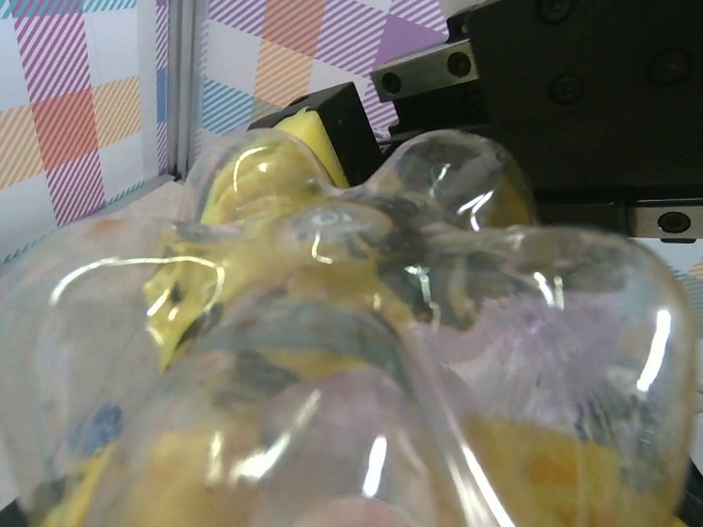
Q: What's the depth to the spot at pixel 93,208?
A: Around 64.3 centimetres
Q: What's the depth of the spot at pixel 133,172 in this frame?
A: Around 69.7 centimetres
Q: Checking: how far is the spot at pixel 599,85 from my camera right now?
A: Around 8.1 centimetres
